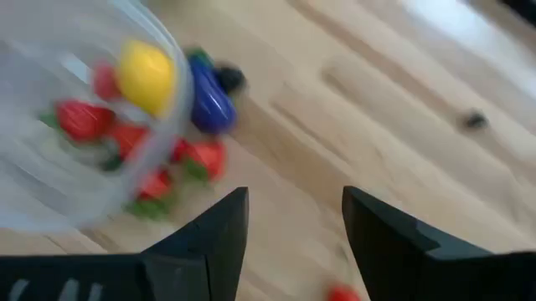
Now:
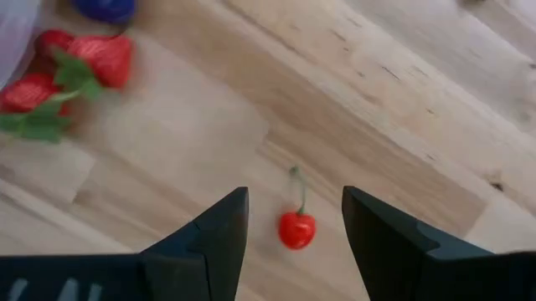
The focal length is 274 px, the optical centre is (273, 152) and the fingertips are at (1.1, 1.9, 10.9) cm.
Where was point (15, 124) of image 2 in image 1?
[134, 205]
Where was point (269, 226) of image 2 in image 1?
[318, 299]
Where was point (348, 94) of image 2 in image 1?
[376, 186]
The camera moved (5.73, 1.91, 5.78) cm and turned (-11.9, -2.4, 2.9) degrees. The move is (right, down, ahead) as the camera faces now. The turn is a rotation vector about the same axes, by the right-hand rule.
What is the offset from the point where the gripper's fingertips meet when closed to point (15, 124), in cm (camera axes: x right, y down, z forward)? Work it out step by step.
Match in image 1: (134, 205)
Lens distortion: small
With the camera's turn undone = (134, 205) rotated by (11.9, 2.4, -2.9) degrees = (152, 153)
Shift in x = 152 - 15 = 137 px
Pixels from centre = 152 - 273 = -121 px
Depth = (focal length * move right - pixels from centre * move ahead) / shift = (274 * 5.73 - (-121) * 5.78) / 137 = (1570.02 - (-699.38)) / 137 = 2269.4 / 137 = 16.6 cm
Right of the camera ≈ -15.9 cm
Down from the camera ≈ -1.7 cm
From the fingertips = (right, down, depth) - fingertips = (-15.9, -1.7, 16.6) - (1.1, 1.9, 10.9) = (-17.0, -3.6, 5.7) cm
Between the fingers? no
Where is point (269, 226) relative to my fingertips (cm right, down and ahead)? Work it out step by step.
Match in image 1: (318, 299)
Lens distortion: small
With the camera's turn undone = (318, 299) rotated by (11.9, 2.4, -2.9) degrees = (331, 231)
Shift in x = 331 - 269 = 62 px
Pixels from centre = 331 - 273 = 58 px
Depth = (focal length * move right - pixels from centre * move ahead) / shift = (274 * 5.73 - 58 * 5.78) / 62 = (1570.02 - 335.24) / 62 = 1234.78 / 62 = 19.9 cm
Right of the camera = (x - centre x) * depth / focal length = (269 - 273) * 19.9 / 274 = -0.3 cm
Down from the camera = (y - centre y) * depth / focal length = (226 - 152) * 19.9 / 274 = 5.4 cm
From the fingertips = (right, down, depth) - fingertips = (-0.3, 5.4, 19.9) - (1.1, 1.9, 10.9) = (-1.4, 3.5, 9.0) cm
Between the fingers? no
